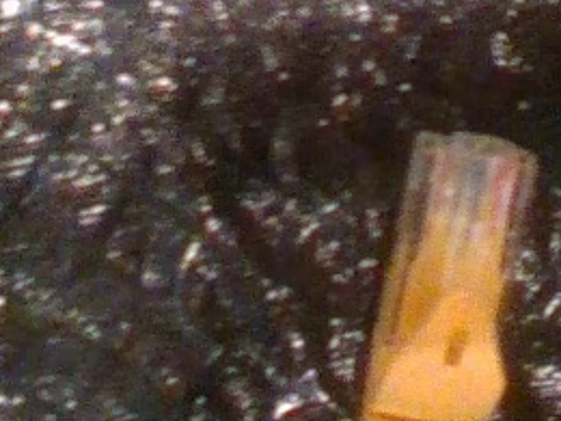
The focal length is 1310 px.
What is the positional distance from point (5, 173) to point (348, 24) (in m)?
0.039

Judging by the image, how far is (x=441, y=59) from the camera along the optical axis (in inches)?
5.22

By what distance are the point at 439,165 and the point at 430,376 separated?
2.1 centimetres

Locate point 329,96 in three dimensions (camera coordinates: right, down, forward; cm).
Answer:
(0.5, -1.2, 13.5)

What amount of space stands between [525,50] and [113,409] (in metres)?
0.059

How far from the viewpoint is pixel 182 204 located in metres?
0.140

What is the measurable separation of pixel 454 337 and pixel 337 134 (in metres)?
0.025

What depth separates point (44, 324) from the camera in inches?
5.71

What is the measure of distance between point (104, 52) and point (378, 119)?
29 millimetres

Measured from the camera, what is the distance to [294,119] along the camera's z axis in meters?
0.136

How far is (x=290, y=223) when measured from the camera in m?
0.139

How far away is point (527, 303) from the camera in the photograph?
140 millimetres

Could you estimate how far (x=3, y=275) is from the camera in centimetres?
14.4

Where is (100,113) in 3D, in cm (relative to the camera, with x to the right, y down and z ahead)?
(-1.8, -1.0, 13.7)

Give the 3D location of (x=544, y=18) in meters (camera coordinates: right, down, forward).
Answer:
(0.027, -0.019, 0.130)

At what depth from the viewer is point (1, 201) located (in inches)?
5.56

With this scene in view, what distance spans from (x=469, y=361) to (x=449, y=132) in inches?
0.94

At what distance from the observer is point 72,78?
0.448 ft
